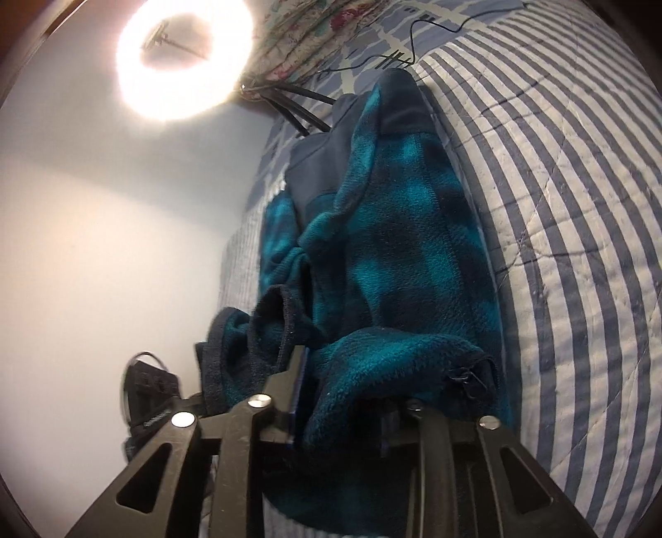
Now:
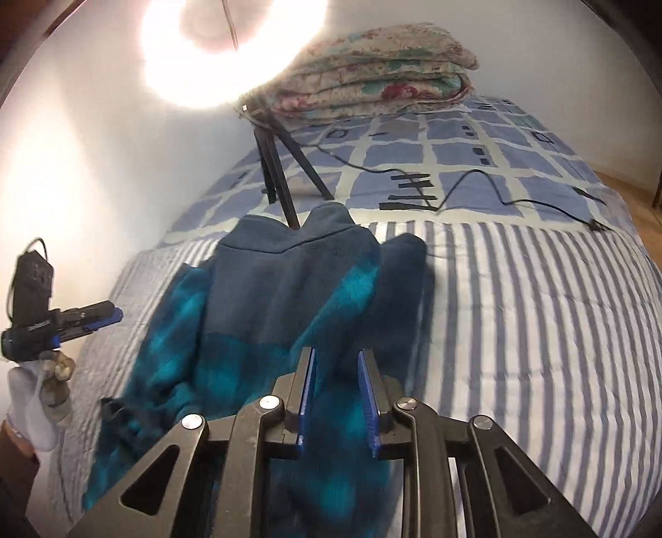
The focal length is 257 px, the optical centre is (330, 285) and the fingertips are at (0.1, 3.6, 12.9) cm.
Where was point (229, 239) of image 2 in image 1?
[290, 166]
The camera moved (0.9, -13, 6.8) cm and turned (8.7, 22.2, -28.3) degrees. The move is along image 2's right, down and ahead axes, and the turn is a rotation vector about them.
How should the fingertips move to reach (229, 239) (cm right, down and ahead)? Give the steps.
Same point in image 1: (290, 166)
Lens distortion: too large to triangulate
Depth ≈ 32.7 cm
Right of the camera ≈ -13.7 cm
Down from the camera ≈ -6.3 cm
Offset = (right, down, depth) - fingertips = (-13.7, -6.3, 32.7) - (0.1, 3.6, 12.9) = (-13.8, -9.9, 19.8) cm
Would the fingertips close on that exact spot? no
